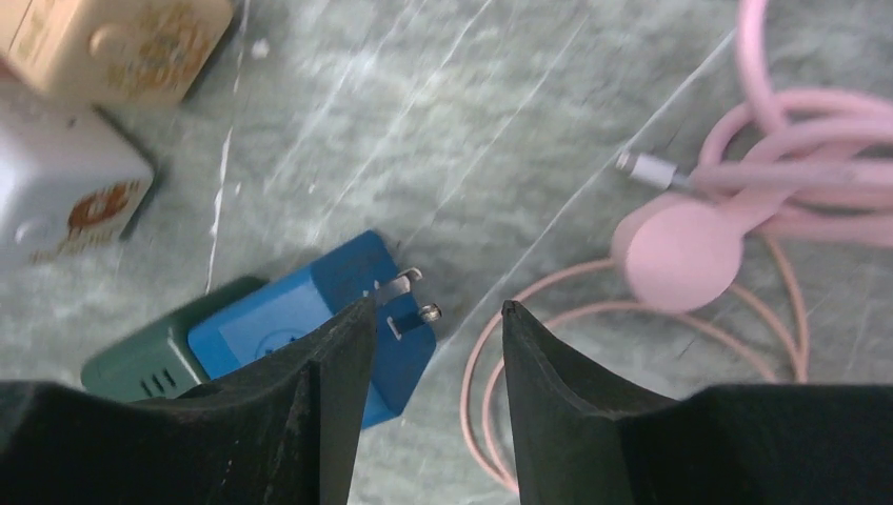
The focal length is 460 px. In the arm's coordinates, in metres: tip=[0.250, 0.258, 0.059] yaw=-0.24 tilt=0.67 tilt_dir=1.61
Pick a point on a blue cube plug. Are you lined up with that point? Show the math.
Blue cube plug: at (286, 309)
Going straight down, the gripper lands at: (466, 267)
Offset right in the image ≈ -0.048 m
Offset up in the image ≈ -0.001 m
Image right, in the arm's axes = (cos(yaw), sin(yaw)) = (cos(-0.24), sin(-0.24)) = (0.971, -0.238)
Image up, in the arm's axes = (-sin(yaw), cos(yaw)) = (0.238, 0.971)
Move = offset right × image right + offset up × image up = -0.048 × (0.971, -0.238) + (-0.001) × (0.238, 0.971) = (-0.047, 0.010) m
New position = tip + move = (0.250, 0.258) + (-0.047, 0.010) = (0.203, 0.268) m
Distance to move = √((-0.047)² + 0.010²) = 0.048 m
Lined up (within 0.02 m)? 0.048 ≥ 0.02, so no
